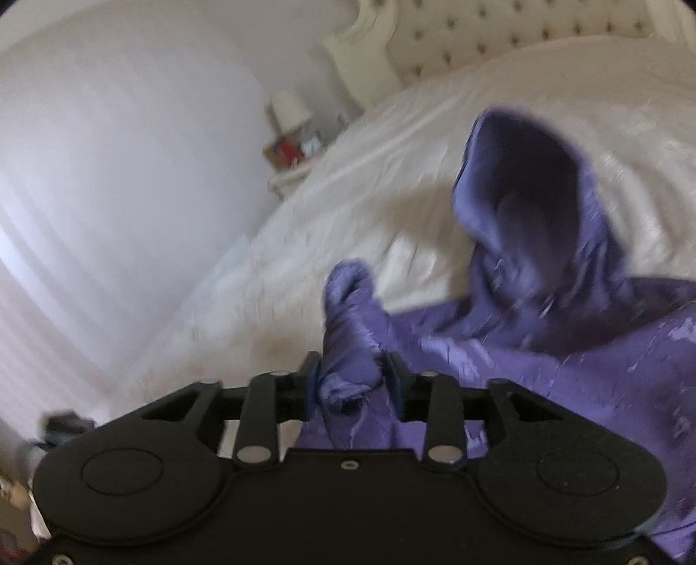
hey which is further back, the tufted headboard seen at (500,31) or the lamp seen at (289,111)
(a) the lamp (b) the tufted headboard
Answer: (a)
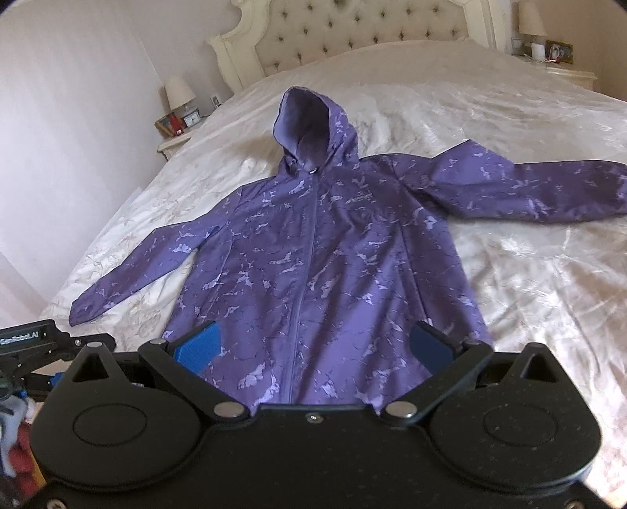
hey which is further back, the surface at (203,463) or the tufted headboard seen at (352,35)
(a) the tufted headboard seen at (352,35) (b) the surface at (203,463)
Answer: (a)
